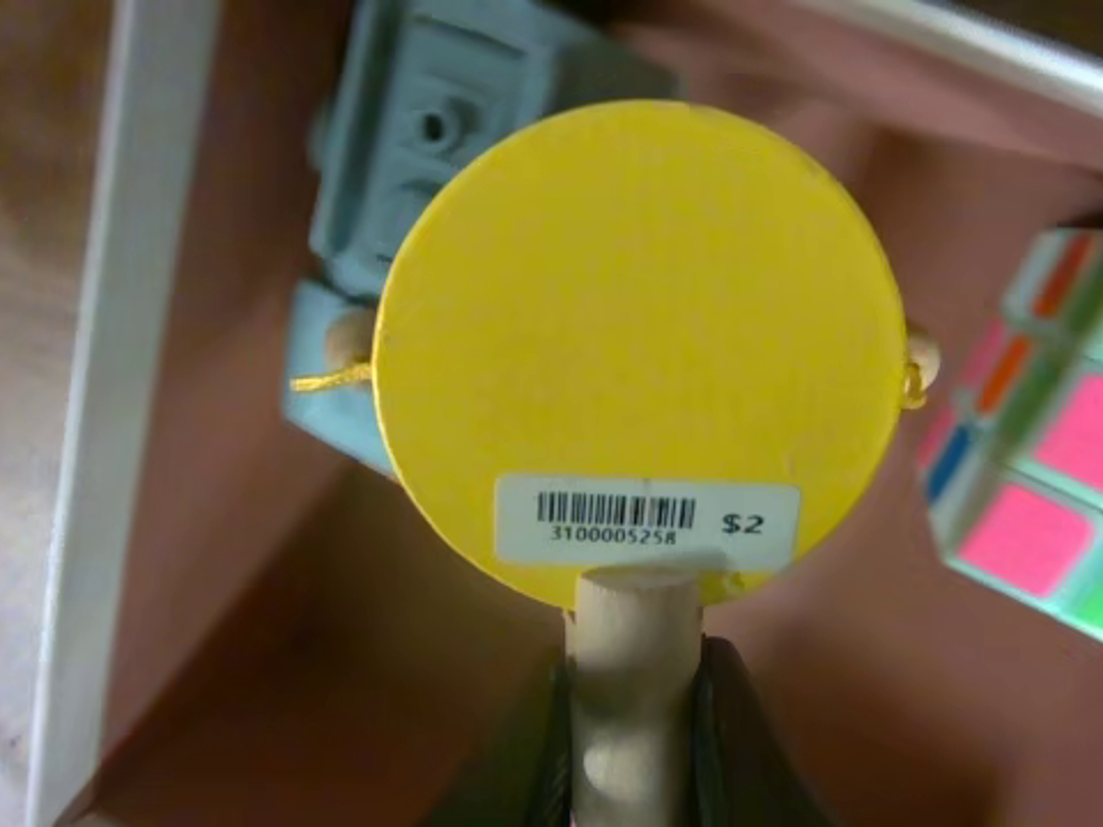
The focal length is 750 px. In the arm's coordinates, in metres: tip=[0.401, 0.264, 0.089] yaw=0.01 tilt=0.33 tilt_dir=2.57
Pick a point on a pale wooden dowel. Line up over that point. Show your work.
Pale wooden dowel: pixel (633, 632)
Where the gripper would land: (719, 461)
Error right in the picture ≈ 0.008 m, after correcting for the viewing angle (in raw pixels, the point is left of the landing spot)
Error up in the picture ≈ 0.018 m, after correcting for the viewing angle (in raw pixels, the point is below the landing spot)
Picture right, in the arm's axes = (cos(yaw), sin(yaw)) = (cos(0.01), sin(0.01)) = (1.000, 0.010)
Picture up, in the arm's axes = (-sin(yaw), cos(yaw)) = (-0.010, 1.000)
Move = error right · picture right + error up · picture up = 0.008 · (1.000, 0.010) + 0.018 · (-0.010, 1.000) = (0.008, 0.018) m
Target = tip + move = (0.401, 0.264) + (0.008, 0.018) = (0.409, 0.282) m
Length of the move = √(0.008² + 0.018²) = 0.01970 m
Lined up to begin with (within 0.02 m)? 0.01970 < 0.02, so yes
